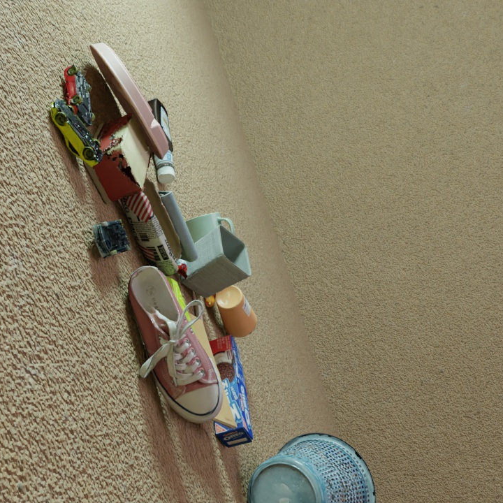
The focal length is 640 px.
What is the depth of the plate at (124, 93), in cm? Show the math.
Edges: (96, 43), (165, 153)
True size ≈ 22.7 cm
Apparent size = √((165 - 96)² + (153 - 43)²) = 130 px
Depth = focal length × true size / apparent size = 640 × 22.7 / 130 = 111.8 cm
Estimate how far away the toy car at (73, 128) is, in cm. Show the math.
Edges: (52, 103), (97, 164)
True size ≈ 10.6 cm
Apparent size = √((97 - 52)² + (164 - 103)²) = 76 px
Depth = focal length × true size / apparent size = 640 × 10.6 / 76 = 89.3 cm
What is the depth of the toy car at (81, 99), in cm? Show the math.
Edges: (74, 65), (82, 121)
True size ≈ 8.6 cm
Apparent size = √((82 - 74)² + (121 - 65)²) = 57 px
Depth = focal length × true size / apparent size = 640 × 8.6 / 57 = 96.6 cm
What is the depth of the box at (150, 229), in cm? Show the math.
Edges: (135, 194), (174, 274)
True size ≈ 14.7 cm
Apparent size = √((174 - 135)² + (274 - 194)²) = 89 px
Depth = focal length × true size / apparent size = 640 × 14.7 / 89 = 105.7 cm
